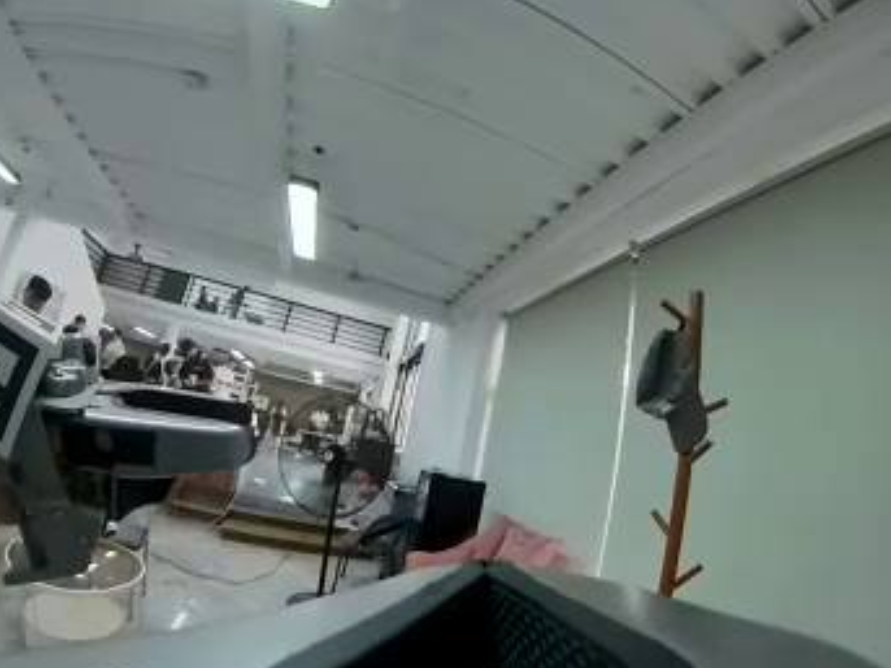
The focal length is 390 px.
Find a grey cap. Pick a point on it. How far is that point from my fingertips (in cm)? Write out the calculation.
Where the fingertips would meet: at (463, 563), depth ≈ 10.7 cm
Grey cap: at (666, 388), depth ≈ 83.5 cm
Ahead = object depth - fingertip depth = 83.5 - 10.7 = 72.8 cm
Right of the fingertips ≈ 40.5 cm
Down from the fingertips ≈ -3.1 cm
Distance = √(ahead² + right² + down²) = √(72.8² + 40.5² + (-3.1)²) = 83.4 cm
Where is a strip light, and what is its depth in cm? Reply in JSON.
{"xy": [302, 193], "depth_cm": 214.5}
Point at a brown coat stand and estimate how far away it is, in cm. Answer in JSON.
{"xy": [671, 526], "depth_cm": 82.7}
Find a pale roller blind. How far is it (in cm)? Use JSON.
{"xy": [822, 300], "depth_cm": 115.0}
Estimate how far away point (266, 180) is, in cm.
255.2
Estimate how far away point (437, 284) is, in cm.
413.2
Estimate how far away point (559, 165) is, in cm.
209.3
